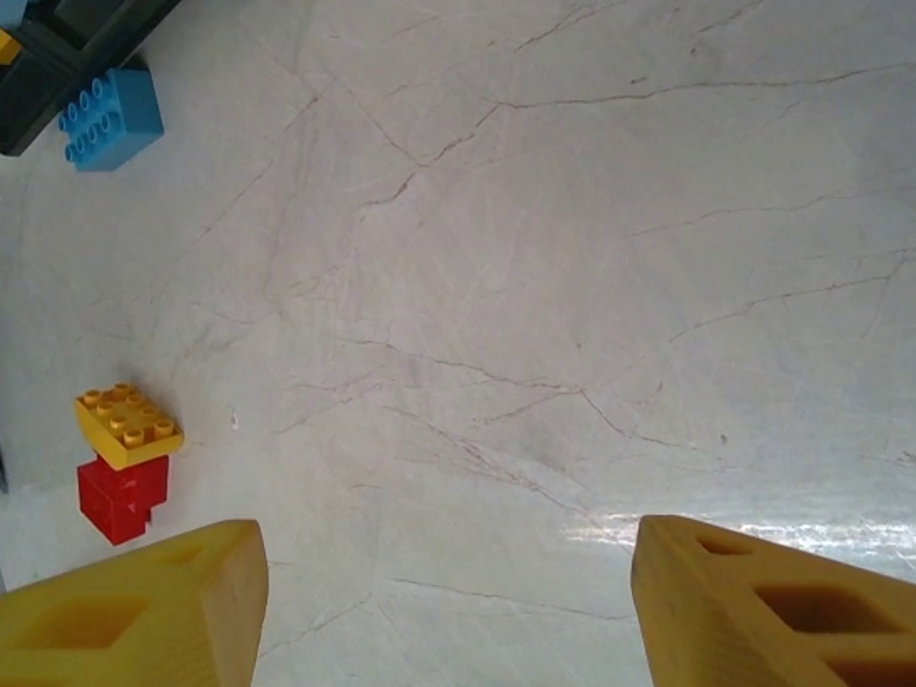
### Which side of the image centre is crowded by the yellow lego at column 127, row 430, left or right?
left

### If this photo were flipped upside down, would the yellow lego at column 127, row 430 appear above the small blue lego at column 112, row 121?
yes

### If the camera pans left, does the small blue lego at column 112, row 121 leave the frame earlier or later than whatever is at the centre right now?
later

